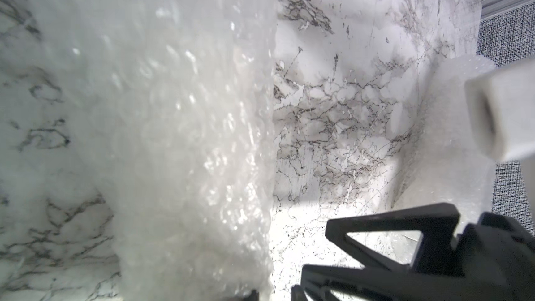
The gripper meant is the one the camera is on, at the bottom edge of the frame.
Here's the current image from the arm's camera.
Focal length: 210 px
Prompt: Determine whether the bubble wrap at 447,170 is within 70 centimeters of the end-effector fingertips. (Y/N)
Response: Y

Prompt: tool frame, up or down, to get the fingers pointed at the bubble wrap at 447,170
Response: down

